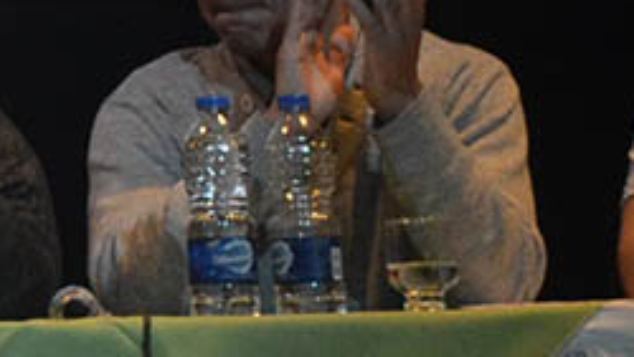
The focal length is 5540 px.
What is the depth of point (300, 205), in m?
5.305
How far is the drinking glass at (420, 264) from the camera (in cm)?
520.9
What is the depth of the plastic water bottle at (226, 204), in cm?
513.3
